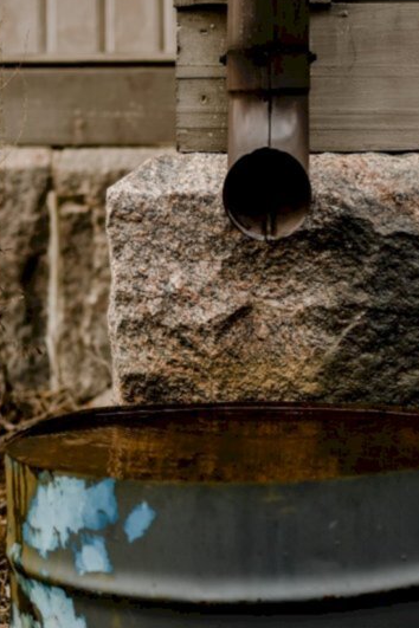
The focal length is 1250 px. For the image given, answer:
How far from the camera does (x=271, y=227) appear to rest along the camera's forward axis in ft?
9.67

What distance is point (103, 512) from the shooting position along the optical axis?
2.12m

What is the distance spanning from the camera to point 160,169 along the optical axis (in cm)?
306

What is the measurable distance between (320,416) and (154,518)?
0.74 metres

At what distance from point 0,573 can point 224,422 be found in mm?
1387

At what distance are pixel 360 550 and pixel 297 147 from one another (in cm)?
112

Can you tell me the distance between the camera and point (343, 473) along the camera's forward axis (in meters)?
2.25

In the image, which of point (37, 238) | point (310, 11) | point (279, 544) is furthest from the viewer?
point (37, 238)

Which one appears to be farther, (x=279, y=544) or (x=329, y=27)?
(x=329, y=27)

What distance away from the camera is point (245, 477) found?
7.44ft

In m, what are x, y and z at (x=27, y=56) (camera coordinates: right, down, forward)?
(-0.74, -1.05, 5.18)

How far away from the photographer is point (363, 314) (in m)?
2.96

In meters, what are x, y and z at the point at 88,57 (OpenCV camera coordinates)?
(-0.49, -1.04, 5.15)

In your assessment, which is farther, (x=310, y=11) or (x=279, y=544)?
(x=310, y=11)

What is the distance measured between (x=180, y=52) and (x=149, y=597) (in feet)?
5.17

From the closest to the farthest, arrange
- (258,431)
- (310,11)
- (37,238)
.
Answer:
(258,431) → (310,11) → (37,238)

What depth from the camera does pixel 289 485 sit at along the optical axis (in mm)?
2042

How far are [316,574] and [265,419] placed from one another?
0.70 meters

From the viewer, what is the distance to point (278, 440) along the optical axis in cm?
256

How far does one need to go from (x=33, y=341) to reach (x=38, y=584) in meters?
2.95

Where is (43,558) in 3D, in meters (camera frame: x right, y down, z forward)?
(-0.30, 0.44, 2.24)

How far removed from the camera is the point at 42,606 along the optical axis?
7.42 feet
